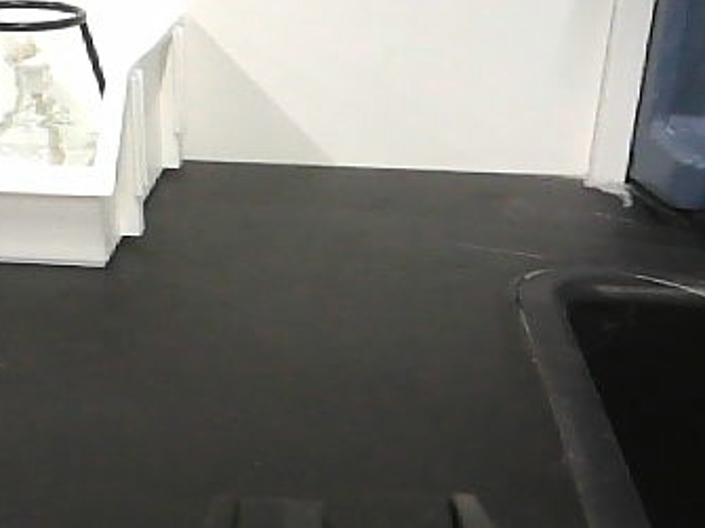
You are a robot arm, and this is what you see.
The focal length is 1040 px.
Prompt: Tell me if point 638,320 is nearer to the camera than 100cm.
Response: yes

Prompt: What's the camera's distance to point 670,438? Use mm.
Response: About 644mm.

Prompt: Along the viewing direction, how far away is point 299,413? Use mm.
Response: Maybe 472mm.

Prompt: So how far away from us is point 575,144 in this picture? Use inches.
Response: Maybe 31.5in.

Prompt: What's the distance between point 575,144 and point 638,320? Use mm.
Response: The distance is about 222mm.

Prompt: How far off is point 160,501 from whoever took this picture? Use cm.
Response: Somewhere near 40.6cm.

